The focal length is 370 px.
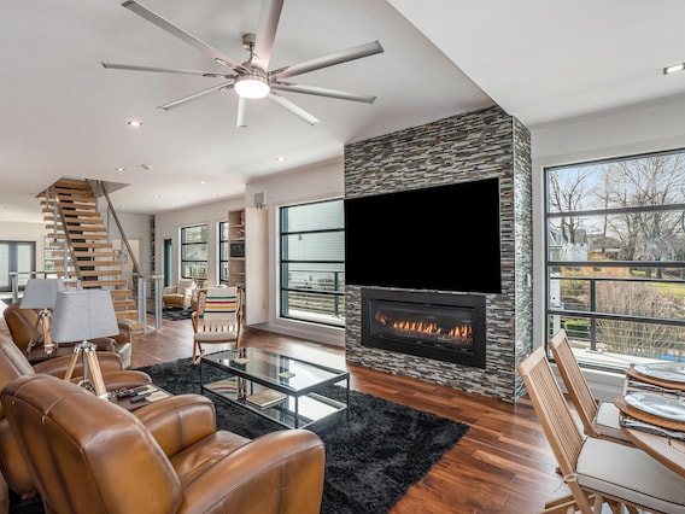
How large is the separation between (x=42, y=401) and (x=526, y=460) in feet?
9.13

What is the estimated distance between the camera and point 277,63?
2.73m

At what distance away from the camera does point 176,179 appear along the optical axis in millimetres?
6636

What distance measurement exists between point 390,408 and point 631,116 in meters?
3.40

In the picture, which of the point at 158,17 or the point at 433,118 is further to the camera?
the point at 433,118

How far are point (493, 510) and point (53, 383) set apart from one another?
220 cm

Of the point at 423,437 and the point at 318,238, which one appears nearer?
the point at 423,437

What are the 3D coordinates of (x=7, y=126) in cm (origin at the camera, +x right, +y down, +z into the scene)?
(-353, -138, 379)

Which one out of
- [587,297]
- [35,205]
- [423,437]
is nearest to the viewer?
[423,437]

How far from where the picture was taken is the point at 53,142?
4390mm

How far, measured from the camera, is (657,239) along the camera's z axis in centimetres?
349

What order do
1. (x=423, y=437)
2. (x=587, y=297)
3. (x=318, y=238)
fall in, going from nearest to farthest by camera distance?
(x=423, y=437), (x=587, y=297), (x=318, y=238)

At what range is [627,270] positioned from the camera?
143 inches

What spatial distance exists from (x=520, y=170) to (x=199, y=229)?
347 inches

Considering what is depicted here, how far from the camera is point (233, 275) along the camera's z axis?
7472 millimetres

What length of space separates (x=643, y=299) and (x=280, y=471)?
374 cm

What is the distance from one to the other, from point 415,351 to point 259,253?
3.69 meters

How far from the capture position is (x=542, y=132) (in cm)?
393

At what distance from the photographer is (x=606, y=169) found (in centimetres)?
372

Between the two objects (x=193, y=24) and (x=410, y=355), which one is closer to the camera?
(x=193, y=24)

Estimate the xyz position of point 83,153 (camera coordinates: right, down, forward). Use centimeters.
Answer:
(-348, -138, 488)

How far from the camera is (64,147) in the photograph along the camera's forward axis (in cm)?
459

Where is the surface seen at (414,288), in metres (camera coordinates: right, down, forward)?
(0.80, 0.36, 4.24)
